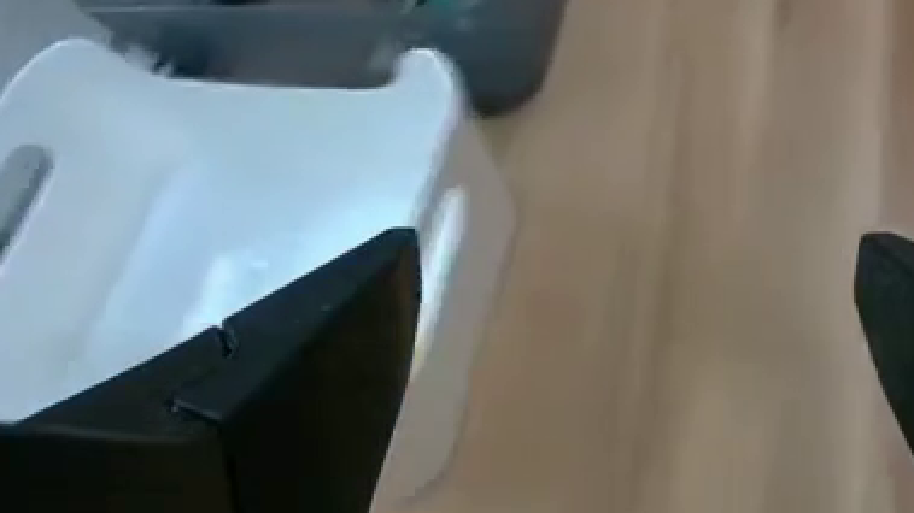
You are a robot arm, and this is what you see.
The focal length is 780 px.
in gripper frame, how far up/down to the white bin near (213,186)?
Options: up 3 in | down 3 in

down 3 in

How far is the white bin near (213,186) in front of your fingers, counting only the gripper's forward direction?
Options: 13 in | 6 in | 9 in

9 in

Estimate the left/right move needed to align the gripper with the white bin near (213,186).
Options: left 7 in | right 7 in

left 7 in

